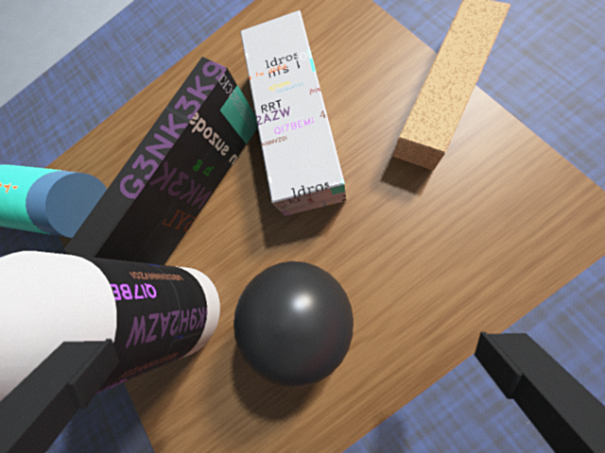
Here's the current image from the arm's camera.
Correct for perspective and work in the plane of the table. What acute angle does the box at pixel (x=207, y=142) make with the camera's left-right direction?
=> 57°
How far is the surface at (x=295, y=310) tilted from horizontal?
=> 21°
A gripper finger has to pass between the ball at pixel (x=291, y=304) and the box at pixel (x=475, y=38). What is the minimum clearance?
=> 8.1 centimeters
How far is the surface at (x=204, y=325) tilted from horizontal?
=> 89°
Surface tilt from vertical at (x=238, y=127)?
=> 0°
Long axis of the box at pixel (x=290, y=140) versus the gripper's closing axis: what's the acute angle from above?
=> 79°
